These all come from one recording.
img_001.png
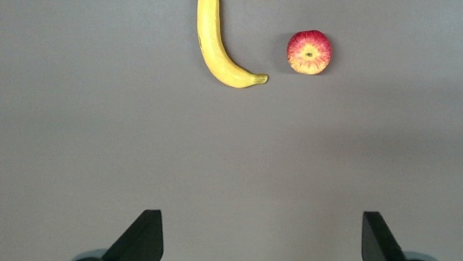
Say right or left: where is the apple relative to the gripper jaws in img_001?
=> right
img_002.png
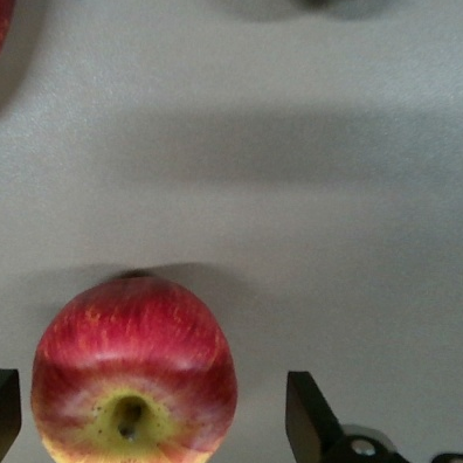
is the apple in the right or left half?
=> left
